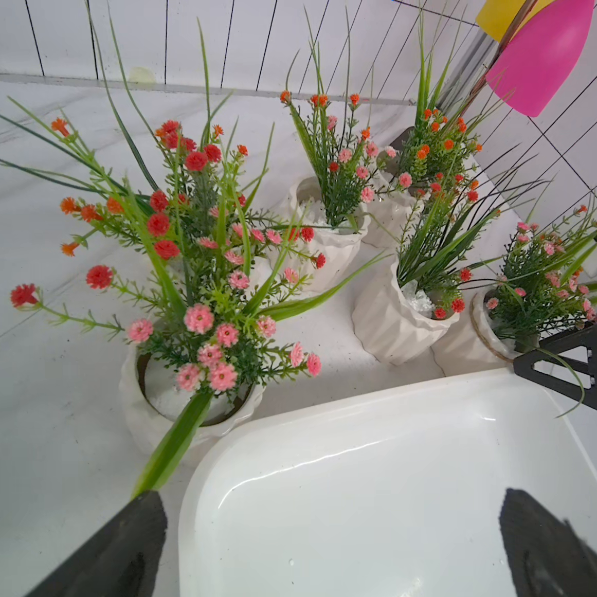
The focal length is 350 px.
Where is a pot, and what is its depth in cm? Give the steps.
Pixel: (396, 332)
Edge pixels: (364, 288), (428, 346)
Apparent size = sqrt((428 - 364)^2 + (346 - 288)^2) = 86 px
Actual size ≈ 8.2 cm
Depth = focal length * actual size / apparent size = 350 * 8.2 / 86 = 33.4 cm
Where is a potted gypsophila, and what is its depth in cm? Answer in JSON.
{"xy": [207, 356], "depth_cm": 14.7}
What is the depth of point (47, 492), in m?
0.216
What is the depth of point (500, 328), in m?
0.355
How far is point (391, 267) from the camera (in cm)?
32.4
